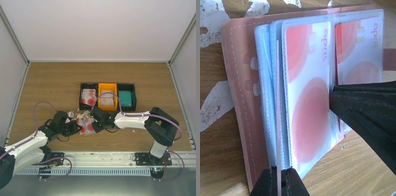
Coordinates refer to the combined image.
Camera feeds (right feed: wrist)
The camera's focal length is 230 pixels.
Query: How far is the black wedge at [386, 115] away from the point at [360, 17]?
1. 5 cm 2. 8 cm
Result: 2
Query: Tell me how far into the scene the point at [298, 186] sits, measured from the camera.
1. 32 cm 2. 4 cm 3. 8 cm 4. 16 cm
Result: 3
Query: Hey, which is nearer the camera, the point at [266, 1] or the point at [360, 17]?
1. the point at [360, 17] 2. the point at [266, 1]
Result: 2
Query: Out of the point at [295, 28] and the point at [374, 88], which one is the farther away?
1. the point at [295, 28] 2. the point at [374, 88]
Result: 2
Query: What's the depth to the black wedge at [386, 115]?
1. 5 cm 2. 3 cm 3. 14 cm 4. 9 cm
Result: 3
